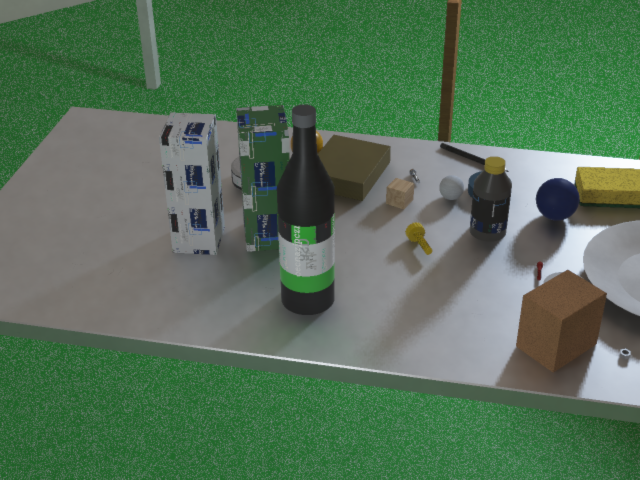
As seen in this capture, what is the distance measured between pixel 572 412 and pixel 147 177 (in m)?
0.807

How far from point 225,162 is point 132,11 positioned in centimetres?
278.1

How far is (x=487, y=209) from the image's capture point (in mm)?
1489

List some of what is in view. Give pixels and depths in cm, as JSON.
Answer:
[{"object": "box", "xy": [192, 182], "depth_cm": 142.7}, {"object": "bolt", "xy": [418, 236], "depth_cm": 150.2}]

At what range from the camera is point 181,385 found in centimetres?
242.7

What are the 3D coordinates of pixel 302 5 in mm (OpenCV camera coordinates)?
(-76, -1017, 4322)

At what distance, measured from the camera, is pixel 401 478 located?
7.170 ft

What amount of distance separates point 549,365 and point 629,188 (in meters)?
0.429

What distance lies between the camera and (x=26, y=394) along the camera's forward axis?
2407mm

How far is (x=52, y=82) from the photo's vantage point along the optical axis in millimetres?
3749

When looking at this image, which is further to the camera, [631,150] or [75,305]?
[631,150]

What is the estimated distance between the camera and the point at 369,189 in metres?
1.635

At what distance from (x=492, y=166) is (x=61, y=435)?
1.317 meters

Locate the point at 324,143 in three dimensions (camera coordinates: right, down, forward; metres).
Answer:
(0.008, -0.171, 1.767)

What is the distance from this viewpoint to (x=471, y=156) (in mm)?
1710

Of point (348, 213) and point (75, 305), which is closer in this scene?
point (75, 305)

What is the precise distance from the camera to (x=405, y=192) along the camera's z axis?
1.577m

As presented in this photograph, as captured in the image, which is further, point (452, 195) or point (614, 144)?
point (614, 144)
